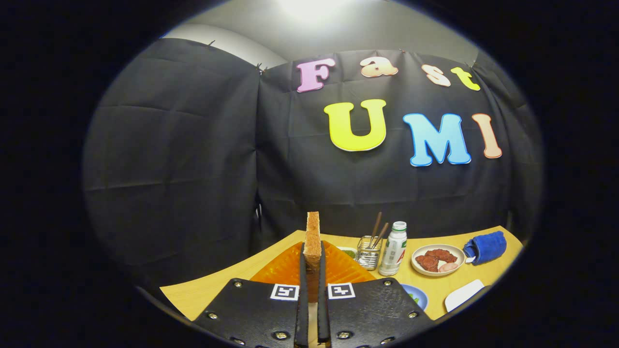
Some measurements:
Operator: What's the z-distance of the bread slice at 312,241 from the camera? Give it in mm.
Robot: Somewhere near 126 mm.
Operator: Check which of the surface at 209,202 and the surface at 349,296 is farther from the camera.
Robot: The surface at 209,202 is further.
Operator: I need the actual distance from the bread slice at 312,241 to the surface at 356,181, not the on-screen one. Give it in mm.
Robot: About 650 mm, straight-line.
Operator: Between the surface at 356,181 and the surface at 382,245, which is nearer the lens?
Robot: The surface at 382,245 sits closer.
